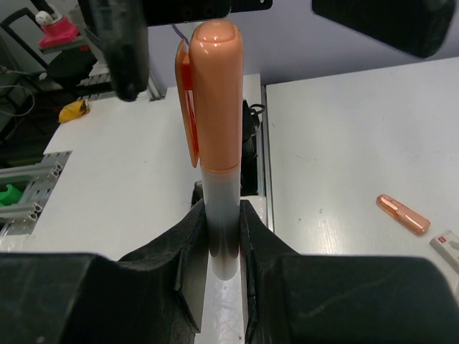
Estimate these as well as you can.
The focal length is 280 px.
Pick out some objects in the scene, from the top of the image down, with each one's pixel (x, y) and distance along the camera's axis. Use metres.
- red plastic container: [63, 31]; 1.174 m
- black chair: [72, 66]; 1.506 m
- yellow object: [75, 110]; 0.817 m
- green plastic part: [12, 196]; 0.667 m

